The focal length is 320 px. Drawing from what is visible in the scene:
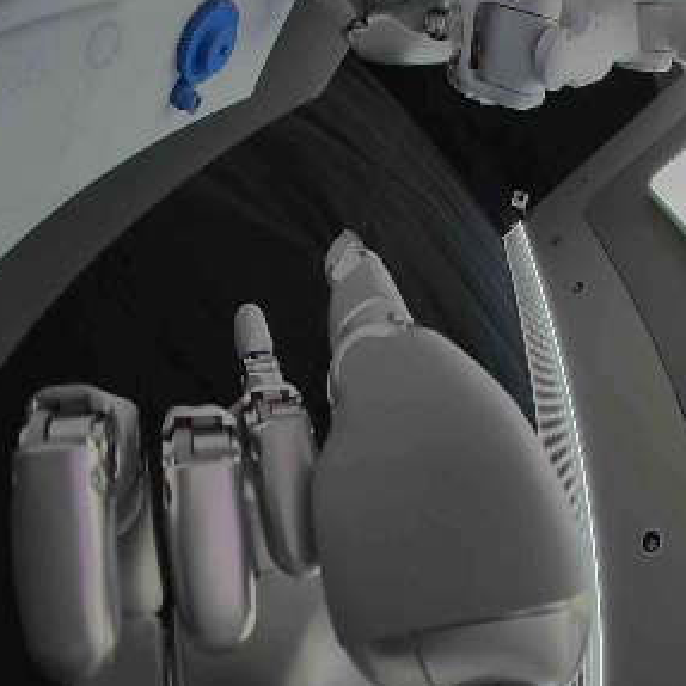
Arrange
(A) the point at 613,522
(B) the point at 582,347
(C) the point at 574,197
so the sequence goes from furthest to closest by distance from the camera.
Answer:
1. (C) the point at 574,197
2. (B) the point at 582,347
3. (A) the point at 613,522

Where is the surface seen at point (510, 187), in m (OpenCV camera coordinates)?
(1.529, -1.163, 2.623)

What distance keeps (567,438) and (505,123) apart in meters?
2.013

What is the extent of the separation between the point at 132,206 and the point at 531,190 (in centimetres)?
318.9

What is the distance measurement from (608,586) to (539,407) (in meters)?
1.041

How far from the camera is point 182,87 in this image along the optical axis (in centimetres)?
21.2

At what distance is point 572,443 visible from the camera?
5.204 ft

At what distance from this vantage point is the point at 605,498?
4.221ft

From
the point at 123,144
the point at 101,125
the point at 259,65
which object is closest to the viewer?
the point at 101,125

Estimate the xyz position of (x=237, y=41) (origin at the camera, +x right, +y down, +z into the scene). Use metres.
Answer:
(-0.097, -0.230, 0.248)

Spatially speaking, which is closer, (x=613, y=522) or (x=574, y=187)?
(x=613, y=522)

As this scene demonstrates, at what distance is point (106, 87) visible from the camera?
0.470 feet

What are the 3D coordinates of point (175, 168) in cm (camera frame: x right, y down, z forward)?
(-18.9, -16.3, 32.1)

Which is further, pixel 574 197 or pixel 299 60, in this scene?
pixel 574 197

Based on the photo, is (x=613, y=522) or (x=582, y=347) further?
(x=582, y=347)

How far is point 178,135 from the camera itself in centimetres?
28.5

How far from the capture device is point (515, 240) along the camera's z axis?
2.787 m

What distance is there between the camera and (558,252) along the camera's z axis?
2245mm

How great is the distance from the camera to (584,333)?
1796 mm

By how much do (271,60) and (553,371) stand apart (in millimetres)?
2222

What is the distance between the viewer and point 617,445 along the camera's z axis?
1.339 metres

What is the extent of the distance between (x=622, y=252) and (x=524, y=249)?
0.992m

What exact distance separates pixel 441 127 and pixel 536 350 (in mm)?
1606
